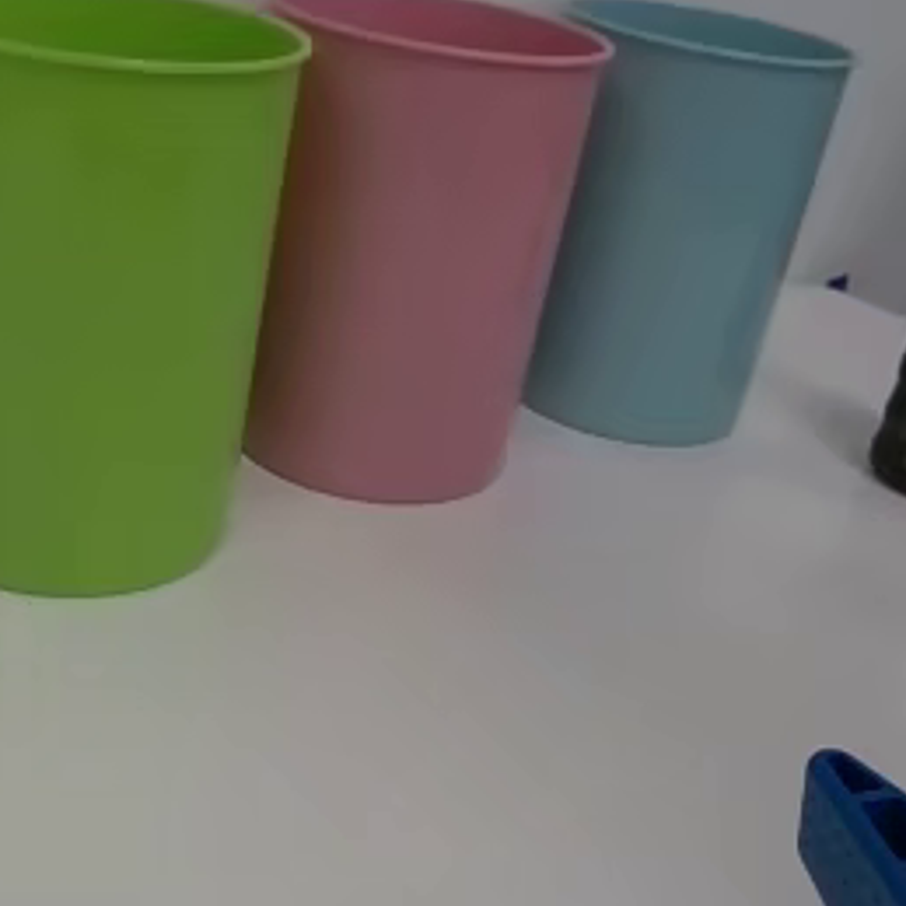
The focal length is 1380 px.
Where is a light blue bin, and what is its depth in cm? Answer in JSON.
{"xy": [694, 187], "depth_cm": 67.1}
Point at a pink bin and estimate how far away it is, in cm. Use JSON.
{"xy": [425, 194], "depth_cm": 56.7}
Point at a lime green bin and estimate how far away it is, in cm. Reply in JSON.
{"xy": [82, 225], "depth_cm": 46.9}
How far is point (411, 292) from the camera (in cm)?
59.0
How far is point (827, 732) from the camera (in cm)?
52.7
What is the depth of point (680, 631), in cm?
58.0
